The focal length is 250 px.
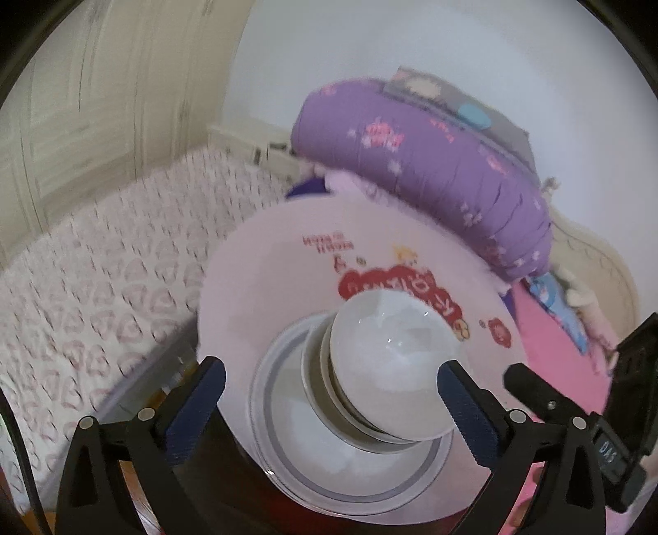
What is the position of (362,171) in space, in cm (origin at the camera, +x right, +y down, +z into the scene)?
(10.7, -37.6, 76.6)

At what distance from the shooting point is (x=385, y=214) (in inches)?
22.83

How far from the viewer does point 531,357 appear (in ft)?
2.19

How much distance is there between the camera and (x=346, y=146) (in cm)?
72.2

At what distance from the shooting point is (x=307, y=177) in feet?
3.20

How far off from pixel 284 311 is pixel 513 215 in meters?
0.75

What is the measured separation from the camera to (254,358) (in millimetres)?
261

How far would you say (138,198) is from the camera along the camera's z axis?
37.01 inches

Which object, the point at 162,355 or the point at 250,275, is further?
the point at 162,355

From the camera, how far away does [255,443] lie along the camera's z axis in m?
0.20

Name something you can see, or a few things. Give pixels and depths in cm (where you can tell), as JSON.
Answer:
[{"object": "heart-patterned sheet", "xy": [82, 288]}, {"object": "purple rolled quilt", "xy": [432, 172], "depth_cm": 66.2}, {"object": "round white table", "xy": [268, 280], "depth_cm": 33.8}]

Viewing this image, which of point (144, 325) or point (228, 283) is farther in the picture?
point (144, 325)

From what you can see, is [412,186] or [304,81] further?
[304,81]

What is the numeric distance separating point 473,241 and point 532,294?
53.6 cm

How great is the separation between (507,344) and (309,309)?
1.334 feet

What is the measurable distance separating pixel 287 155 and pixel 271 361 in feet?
4.17

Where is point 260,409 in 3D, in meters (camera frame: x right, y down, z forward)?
(-0.068, 0.120, 0.226)

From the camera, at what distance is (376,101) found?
701 millimetres
